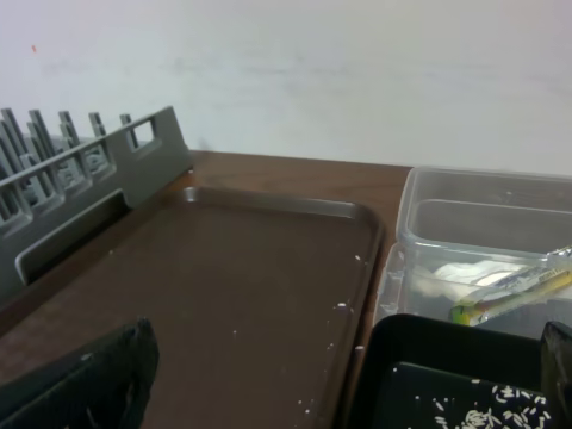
1. Q: lateral offset of the dark brown serving tray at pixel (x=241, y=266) from the end effector's fingertips. (in cm) Roughly is fine. Answer in a sentence.
It comes to 10cm to the left.
2. How far ahead, along the approach direction, is the dark brown serving tray from the gripper fingers? (in cm) Roughly is fine. Tell me briefly.
26cm or so.
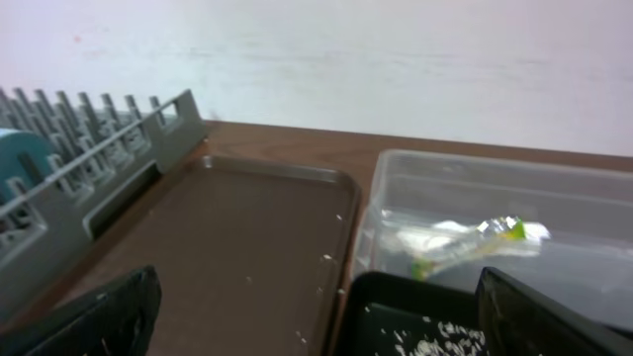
3. Q: lateral offset of the dark brown serving tray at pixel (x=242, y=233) from the end effector's fingertips. (in cm) Roughly is fine. Answer in a sentence.
It comes to 9cm to the left.
4. How far ahead, along the approach direction, is the dark brown serving tray from the gripper fingers? (in cm) Roughly is fine. Tell me briefly.
27cm or so.
